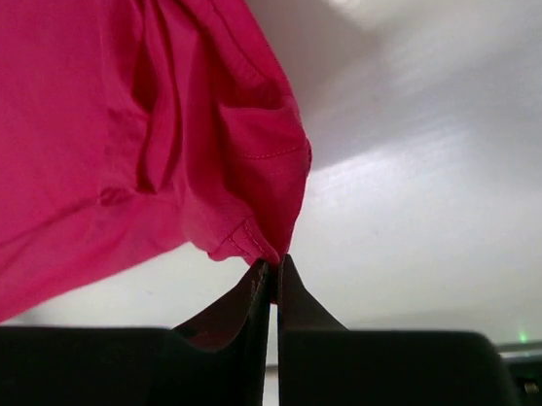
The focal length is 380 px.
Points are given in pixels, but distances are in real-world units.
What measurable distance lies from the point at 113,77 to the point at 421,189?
7.20 inches

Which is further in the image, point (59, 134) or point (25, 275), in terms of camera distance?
point (25, 275)

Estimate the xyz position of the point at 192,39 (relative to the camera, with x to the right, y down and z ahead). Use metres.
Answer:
(-0.038, -0.078, 0.186)

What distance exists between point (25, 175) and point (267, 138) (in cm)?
22.5

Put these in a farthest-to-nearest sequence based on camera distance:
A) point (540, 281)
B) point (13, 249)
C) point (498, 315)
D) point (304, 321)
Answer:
point (13, 249) > point (498, 315) > point (540, 281) > point (304, 321)

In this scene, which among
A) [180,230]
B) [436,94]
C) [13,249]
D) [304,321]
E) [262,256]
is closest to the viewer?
[304,321]

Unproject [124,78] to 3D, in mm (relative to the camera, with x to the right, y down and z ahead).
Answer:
(-81, -69, 215)

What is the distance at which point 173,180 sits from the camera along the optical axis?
248 millimetres

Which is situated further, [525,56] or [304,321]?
[525,56]

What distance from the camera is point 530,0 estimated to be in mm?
143

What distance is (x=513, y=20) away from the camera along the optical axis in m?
0.149

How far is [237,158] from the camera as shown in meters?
0.189

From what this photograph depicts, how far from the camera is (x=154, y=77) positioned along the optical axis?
215 mm

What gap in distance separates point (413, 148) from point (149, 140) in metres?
0.155

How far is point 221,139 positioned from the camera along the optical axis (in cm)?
19.5

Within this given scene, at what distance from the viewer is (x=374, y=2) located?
0.165 m

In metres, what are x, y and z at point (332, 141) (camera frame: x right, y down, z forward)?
(0.034, -0.034, 0.212)

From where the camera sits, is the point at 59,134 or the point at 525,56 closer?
the point at 525,56

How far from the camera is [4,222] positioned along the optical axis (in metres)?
0.354

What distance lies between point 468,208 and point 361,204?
0.195ft

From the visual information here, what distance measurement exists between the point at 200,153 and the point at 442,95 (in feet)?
0.393

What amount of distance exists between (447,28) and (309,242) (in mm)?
153

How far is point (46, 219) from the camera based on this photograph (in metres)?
0.328
